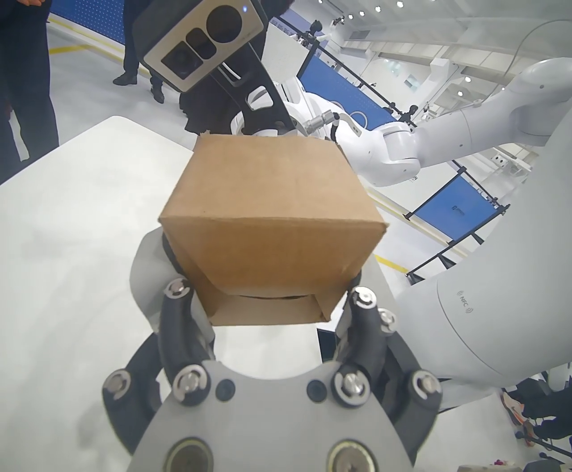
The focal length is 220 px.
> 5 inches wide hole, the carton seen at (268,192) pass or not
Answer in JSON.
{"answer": true}
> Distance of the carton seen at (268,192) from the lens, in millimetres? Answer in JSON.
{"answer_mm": 78}
